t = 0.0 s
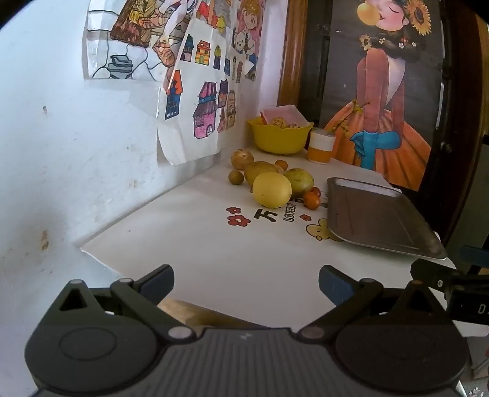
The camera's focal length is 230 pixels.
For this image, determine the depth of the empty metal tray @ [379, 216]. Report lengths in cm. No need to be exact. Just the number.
37
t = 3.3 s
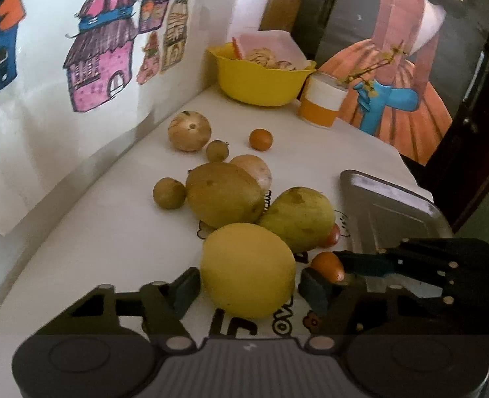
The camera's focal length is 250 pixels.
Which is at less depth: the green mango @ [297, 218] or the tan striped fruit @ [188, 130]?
green mango
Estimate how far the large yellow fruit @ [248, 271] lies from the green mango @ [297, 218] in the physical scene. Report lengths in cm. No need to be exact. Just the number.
7
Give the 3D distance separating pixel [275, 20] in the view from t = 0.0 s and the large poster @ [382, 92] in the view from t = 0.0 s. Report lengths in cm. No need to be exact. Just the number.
56
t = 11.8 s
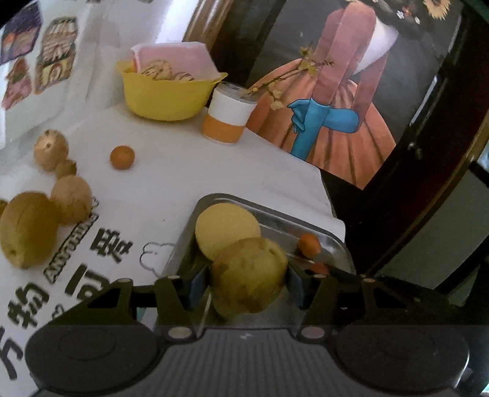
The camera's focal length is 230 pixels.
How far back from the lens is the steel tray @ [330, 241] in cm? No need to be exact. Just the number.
29
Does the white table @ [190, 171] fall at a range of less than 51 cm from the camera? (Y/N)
Y
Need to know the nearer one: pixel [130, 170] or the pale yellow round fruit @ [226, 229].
pale yellow round fruit @ [226, 229]
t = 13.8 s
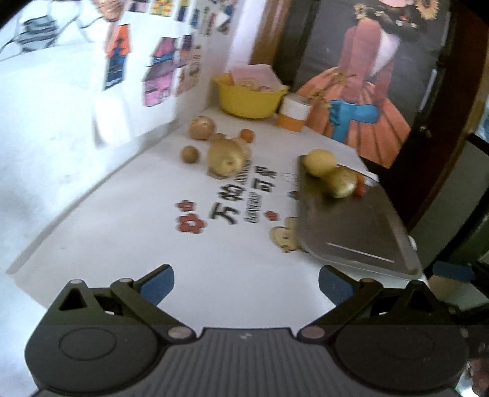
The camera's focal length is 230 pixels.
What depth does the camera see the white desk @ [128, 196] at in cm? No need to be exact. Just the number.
25
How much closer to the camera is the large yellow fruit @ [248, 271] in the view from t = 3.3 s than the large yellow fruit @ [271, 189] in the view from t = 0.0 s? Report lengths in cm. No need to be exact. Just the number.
21
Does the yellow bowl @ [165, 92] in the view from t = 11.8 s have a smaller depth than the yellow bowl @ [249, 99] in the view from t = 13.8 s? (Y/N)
Y
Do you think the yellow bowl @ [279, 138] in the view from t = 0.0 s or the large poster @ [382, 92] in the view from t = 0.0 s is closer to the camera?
yellow bowl
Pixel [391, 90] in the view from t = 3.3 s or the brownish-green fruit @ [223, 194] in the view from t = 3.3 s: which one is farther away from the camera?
pixel [391, 90] in the view from t = 3.3 s
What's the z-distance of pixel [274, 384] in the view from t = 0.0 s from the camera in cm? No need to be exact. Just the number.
4
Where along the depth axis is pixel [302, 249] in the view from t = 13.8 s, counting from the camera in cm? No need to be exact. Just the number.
26
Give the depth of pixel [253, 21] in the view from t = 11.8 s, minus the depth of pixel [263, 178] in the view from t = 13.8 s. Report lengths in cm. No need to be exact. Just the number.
15
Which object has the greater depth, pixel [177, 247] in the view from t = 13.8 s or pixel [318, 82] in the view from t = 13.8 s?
pixel [318, 82] in the view from t = 13.8 s
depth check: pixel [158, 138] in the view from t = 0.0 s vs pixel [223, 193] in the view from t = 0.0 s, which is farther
pixel [223, 193] in the view from t = 0.0 s
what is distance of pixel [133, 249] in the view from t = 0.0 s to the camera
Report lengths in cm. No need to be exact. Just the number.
22
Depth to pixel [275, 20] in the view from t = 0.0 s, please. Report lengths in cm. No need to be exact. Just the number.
62
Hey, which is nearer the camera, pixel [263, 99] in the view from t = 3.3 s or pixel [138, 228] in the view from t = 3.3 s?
pixel [138, 228] in the view from t = 3.3 s
